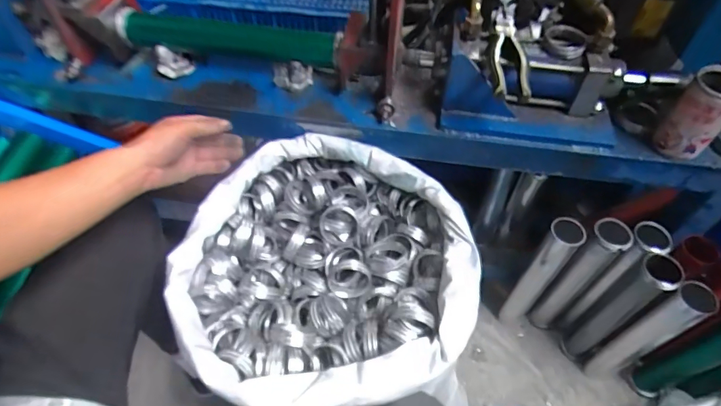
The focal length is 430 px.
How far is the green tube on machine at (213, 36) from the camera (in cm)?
69.4
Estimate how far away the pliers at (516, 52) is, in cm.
58.0
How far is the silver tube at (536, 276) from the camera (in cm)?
87.0
